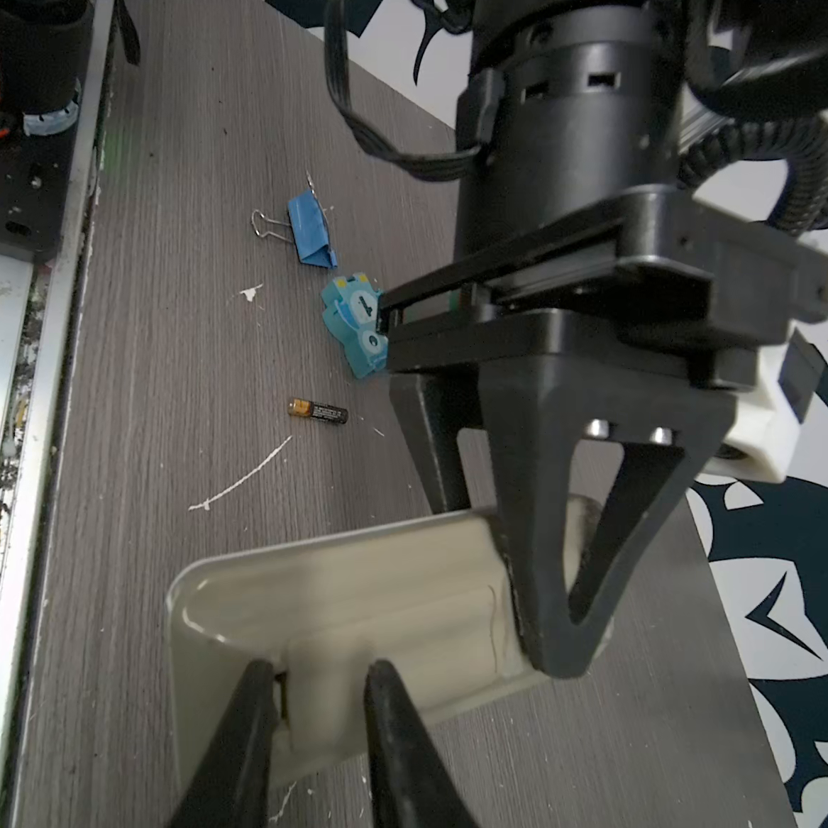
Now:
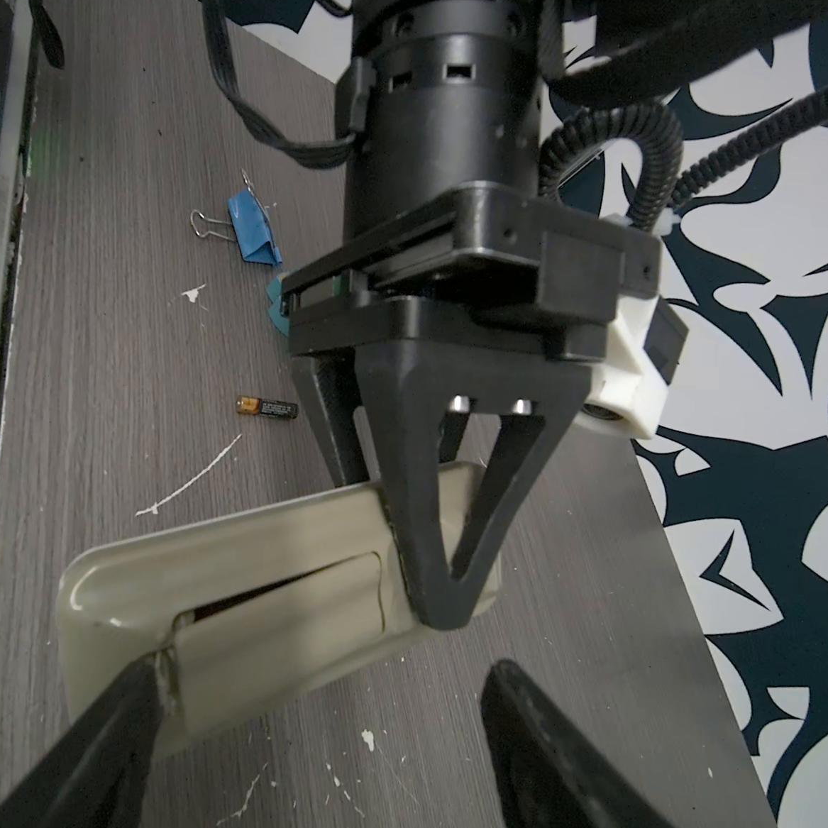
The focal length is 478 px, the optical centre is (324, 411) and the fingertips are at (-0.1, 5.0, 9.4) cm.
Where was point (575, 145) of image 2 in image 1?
[717, 160]
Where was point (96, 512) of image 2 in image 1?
[152, 504]
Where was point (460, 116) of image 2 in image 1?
[602, 125]
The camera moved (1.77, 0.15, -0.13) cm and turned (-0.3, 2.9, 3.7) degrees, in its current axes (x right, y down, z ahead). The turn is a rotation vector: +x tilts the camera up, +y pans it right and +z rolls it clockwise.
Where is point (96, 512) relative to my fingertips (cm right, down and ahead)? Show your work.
In image 1: (152, 504)
Lens distortion: small
With the camera's turn undone = (152, 504) rotated by (0.3, -2.9, -3.7) degrees = (131, 515)
Parallax in x = 131 - 96 = 35 px
Pixels from centre = 131 - 324 = -193 px
Depth = (focal length × move right - pixels from centre × move ahead) / parallax = (478 × 1.77 - (-193) × (-0.13)) / 35 = (846.06 - 25.09) / 35 = 820.97 / 35 = 23.5 cm
Right of the camera ≈ -11.2 cm
Down from the camera ≈ 4.6 cm
Offset = (right, down, depth) - fingertips = (-11.2, 4.6, 23.5) - (-0.1, 5.0, 9.4) = (-11.1, -0.4, 14.1) cm
If I closed now, would that point be between the fingertips? no
